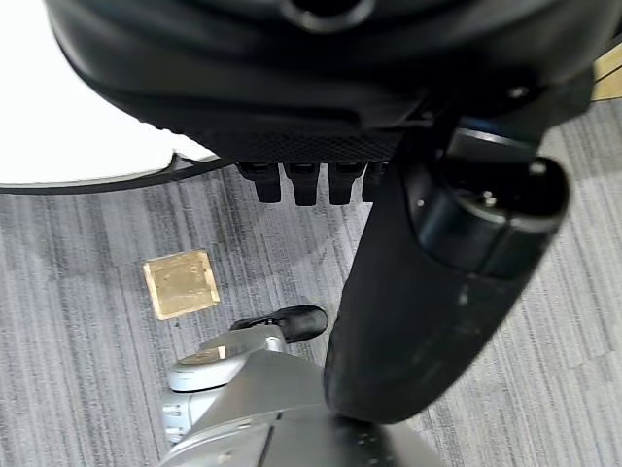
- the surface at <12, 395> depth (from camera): 547 mm
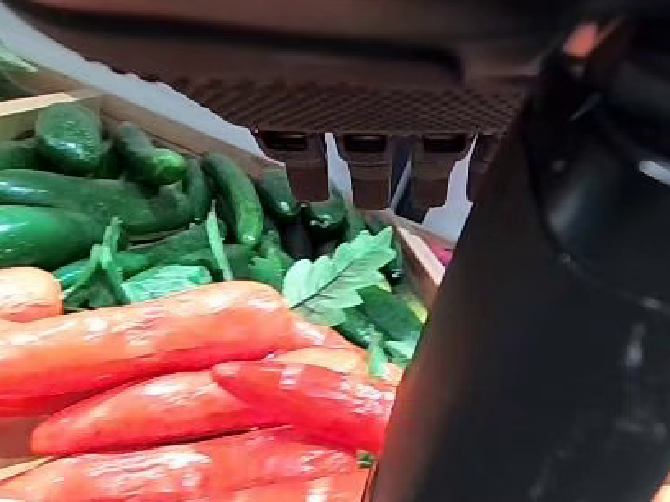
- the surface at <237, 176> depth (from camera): 531 mm
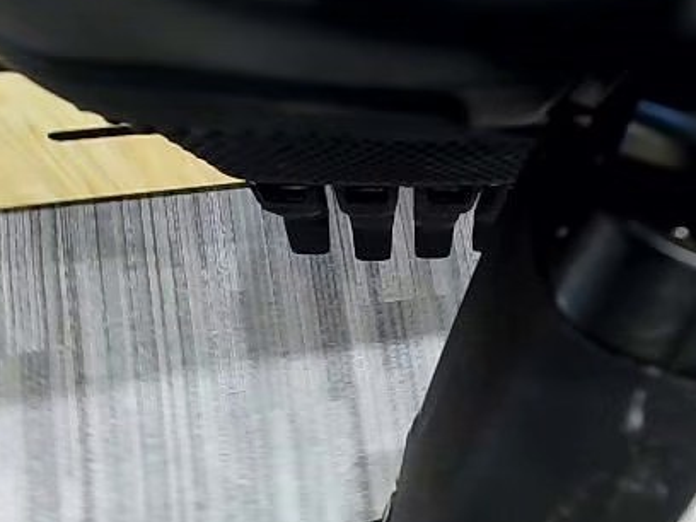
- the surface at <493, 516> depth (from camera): 59 mm
